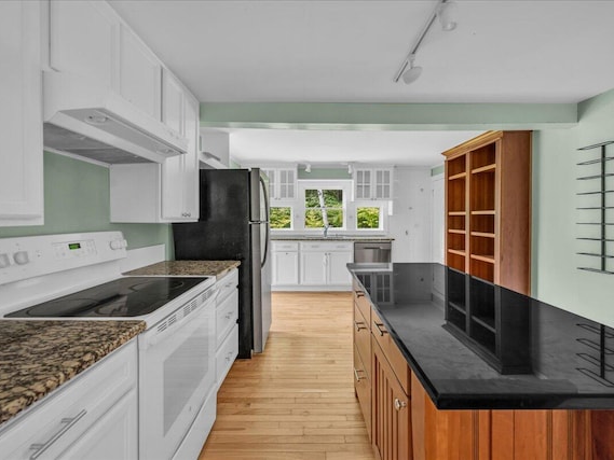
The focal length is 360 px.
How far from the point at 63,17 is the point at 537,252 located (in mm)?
4259

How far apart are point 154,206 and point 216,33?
1076 mm

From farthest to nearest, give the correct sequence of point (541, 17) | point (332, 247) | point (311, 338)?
point (332, 247) > point (311, 338) > point (541, 17)

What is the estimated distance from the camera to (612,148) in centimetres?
285

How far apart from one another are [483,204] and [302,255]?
9.45 ft

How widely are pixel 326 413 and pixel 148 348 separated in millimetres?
1465

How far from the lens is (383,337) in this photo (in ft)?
4.85

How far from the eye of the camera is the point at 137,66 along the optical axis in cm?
200

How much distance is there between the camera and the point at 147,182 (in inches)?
90.0

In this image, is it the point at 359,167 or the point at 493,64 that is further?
the point at 359,167

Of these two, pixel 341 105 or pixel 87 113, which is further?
pixel 341 105

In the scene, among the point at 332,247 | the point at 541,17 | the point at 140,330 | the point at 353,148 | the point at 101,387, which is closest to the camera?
the point at 101,387

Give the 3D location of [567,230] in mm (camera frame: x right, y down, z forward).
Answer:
(2387, 1, 3360)

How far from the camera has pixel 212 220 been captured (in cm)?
326

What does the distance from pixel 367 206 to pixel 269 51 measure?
5.09m

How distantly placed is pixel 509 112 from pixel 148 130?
3018mm

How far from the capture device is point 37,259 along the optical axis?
1.54 meters

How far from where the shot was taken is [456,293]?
172 cm

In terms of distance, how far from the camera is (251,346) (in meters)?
3.37

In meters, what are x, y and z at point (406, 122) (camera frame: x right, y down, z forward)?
(0.87, -0.94, 3.18)

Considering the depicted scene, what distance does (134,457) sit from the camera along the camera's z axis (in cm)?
125

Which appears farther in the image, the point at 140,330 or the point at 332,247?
the point at 332,247

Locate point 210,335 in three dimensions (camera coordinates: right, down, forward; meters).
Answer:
(-0.59, 0.65, 2.21)
